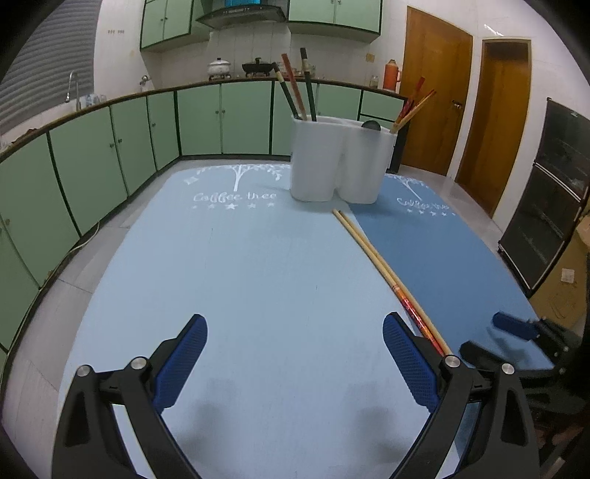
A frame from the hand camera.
If I'm looking through this camera, how far away is point <257, 76>? Use a full sentence. The range from the camera to point <257, 76> is 1.63 metres.
Taking depth into account, what's the distance between point <374, 276> and point <233, 433>? Use a full sentence. The straight-line distance between point <374, 276> and point <233, 433> is 0.19 metres.
What's the depth to point <242, 109>? Use a full sentence. The scene depth at point <242, 109> is 1.63 metres.
Point <233, 433> — depth? Use a full sentence. As far as I can tell, point <233, 433> is 0.11 metres from the camera.
From the camera, how far is point <374, 276>? Use a full sentence. The distance between the lens and point <374, 276> is 0.23 metres.
Give me the range from the camera to point <247, 146>. Use a full sentence. Along the camera's viewing axis, point <247, 146> is 1.87 metres out.
Check which of point <317, 419> and point <159, 126> is farther from the camera. Use a full sentence. Between point <317, 419> and point <159, 126>, the greater distance from the camera belongs to point <159, 126>.
